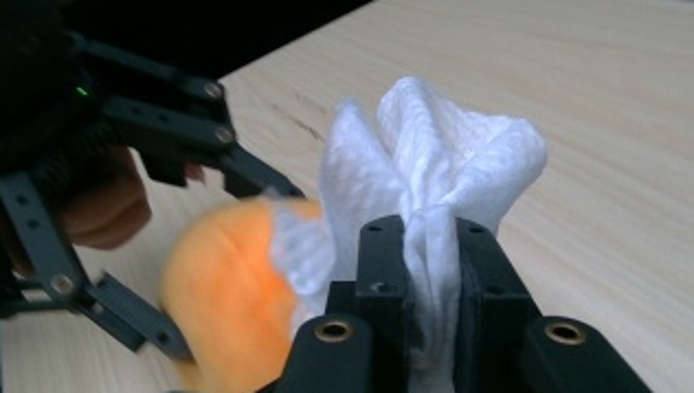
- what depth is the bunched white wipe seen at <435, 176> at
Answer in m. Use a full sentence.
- Looking through the camera, the bunched white wipe seen at <435, 176> is about 0.109 m away.
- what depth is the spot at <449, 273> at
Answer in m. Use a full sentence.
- Looking through the camera, the spot at <449, 273> is about 0.085 m away.
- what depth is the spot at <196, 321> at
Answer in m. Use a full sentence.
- Looking through the camera, the spot at <196, 321> is about 0.134 m away.
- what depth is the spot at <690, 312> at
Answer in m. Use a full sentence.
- Looking through the camera, the spot at <690, 312> is about 0.209 m away.
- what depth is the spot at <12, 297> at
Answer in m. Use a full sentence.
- Looking through the camera, the spot at <12, 297> is about 0.154 m away.
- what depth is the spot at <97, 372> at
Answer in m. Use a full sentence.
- Looking through the camera, the spot at <97, 372> is about 0.276 m away.
